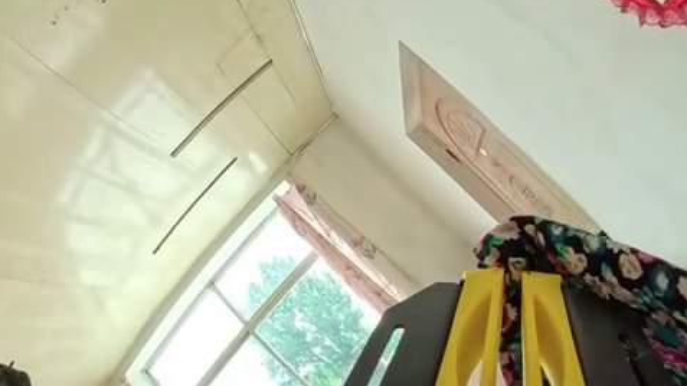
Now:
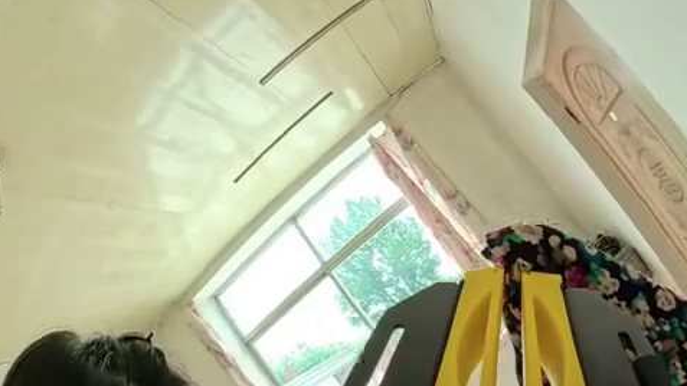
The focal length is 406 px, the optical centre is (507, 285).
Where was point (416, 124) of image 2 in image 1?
[318, 179]
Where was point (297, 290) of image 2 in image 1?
[224, 353]
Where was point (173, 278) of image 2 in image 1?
[104, 355]
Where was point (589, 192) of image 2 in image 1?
[478, 222]
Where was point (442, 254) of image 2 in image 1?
[360, 302]
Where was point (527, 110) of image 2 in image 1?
[415, 155]
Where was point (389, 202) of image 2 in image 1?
[301, 258]
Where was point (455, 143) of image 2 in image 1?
[355, 193]
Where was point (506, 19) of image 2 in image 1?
[383, 79]
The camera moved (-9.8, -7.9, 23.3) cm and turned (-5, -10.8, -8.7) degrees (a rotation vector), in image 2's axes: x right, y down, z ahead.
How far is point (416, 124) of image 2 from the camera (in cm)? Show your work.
In image 1: (318, 179)
Lens distortion: too large to triangulate
Depth by eye ~ 309.2 cm
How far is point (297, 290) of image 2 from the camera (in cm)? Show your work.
In image 1: (224, 353)
Lens distortion: too large to triangulate
Depth by eye ~ 336.6 cm
